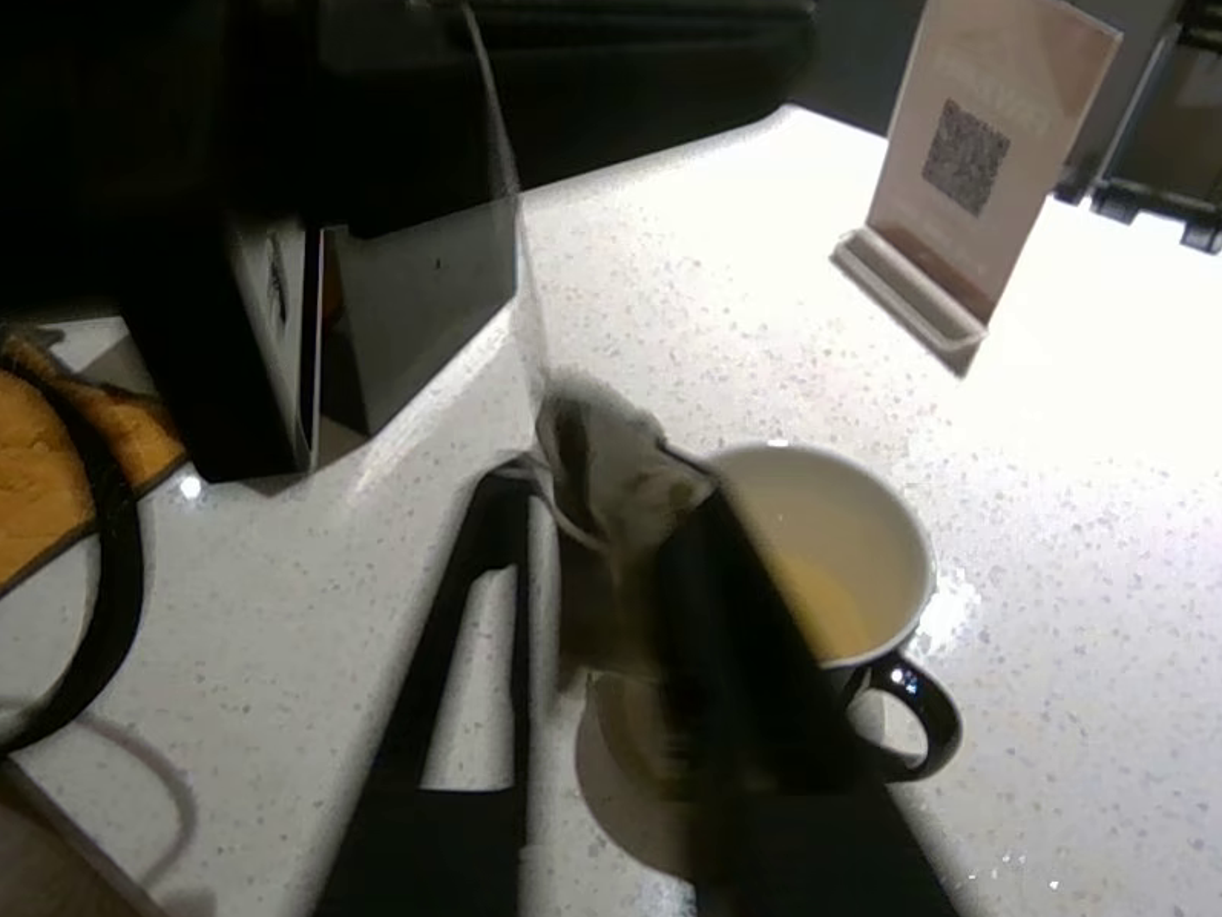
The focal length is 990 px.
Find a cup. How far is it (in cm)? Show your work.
Pixel: (828, 523)
Opposite edges: (784, 442), (955, 750)
Apparent size = sqrt((955 - 784)**2 + (750 - 442)**2) = 352 px
Actual size ~ 11.5 cm
Distance from the camera = focal length * actual size / apparent size = 990 * 11.5 / 352 = 32.3 cm
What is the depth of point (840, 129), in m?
0.64
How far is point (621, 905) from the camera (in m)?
0.34
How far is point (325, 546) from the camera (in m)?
0.44
